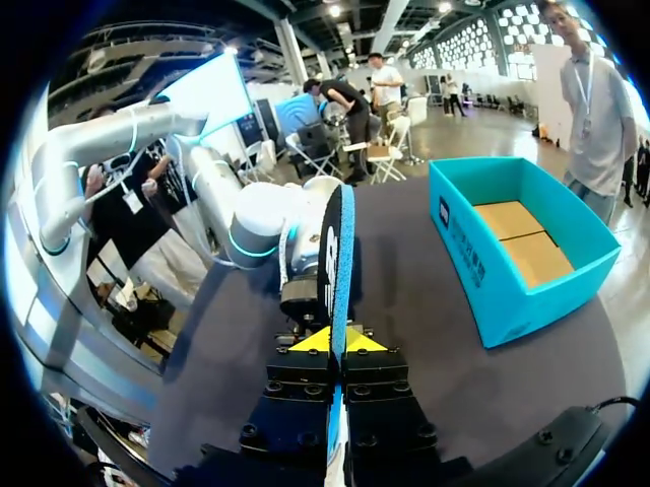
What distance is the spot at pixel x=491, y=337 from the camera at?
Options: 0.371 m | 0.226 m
0.226 m
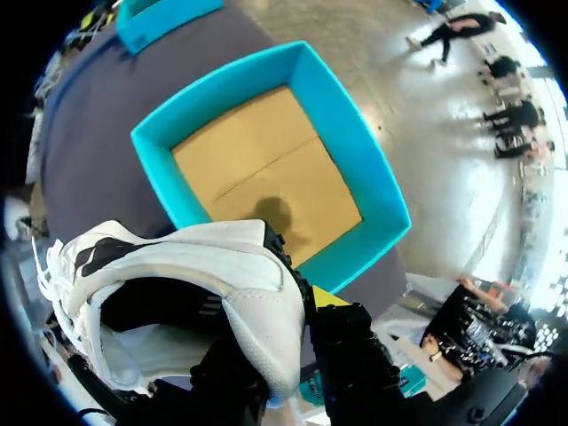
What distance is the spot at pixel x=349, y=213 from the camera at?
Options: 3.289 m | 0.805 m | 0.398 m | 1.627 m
0.398 m
